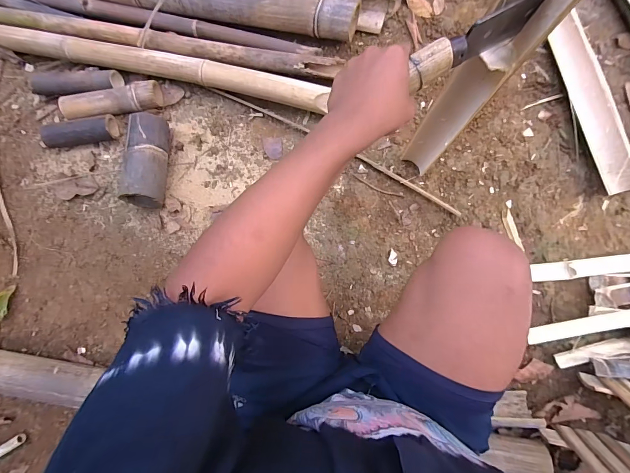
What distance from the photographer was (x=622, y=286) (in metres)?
0.739

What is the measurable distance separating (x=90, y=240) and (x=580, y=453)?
119.0 centimetres

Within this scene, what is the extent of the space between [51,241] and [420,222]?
0.963m

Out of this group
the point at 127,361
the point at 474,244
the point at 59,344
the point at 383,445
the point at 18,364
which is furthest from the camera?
the point at 59,344

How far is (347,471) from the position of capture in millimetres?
217

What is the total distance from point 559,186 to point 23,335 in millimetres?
1372

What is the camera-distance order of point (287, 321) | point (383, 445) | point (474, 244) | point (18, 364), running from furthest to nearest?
point (18, 364) → point (287, 321) → point (474, 244) → point (383, 445)

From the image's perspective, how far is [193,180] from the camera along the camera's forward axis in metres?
0.848

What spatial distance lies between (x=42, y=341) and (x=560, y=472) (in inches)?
50.02

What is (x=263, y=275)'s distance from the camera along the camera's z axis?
28.9 centimetres

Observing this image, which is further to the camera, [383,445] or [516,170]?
[516,170]

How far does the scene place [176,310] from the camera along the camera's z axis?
0.235 m

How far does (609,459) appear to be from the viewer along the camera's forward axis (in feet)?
2.109

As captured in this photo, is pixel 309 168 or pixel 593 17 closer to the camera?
pixel 309 168

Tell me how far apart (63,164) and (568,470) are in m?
1.429

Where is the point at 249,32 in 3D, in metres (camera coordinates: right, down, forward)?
(-0.175, -0.541, 0.850)

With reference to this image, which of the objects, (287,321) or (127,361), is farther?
(287,321)

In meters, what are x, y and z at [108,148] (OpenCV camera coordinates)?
(-0.564, -0.241, 0.868)

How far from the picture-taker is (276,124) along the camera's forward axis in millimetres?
857

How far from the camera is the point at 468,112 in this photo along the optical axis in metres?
0.536

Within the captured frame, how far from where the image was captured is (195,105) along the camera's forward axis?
87.5 centimetres

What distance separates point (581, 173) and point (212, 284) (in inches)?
35.10

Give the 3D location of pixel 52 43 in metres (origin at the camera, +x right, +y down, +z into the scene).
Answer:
(-0.709, -0.522, 0.848)
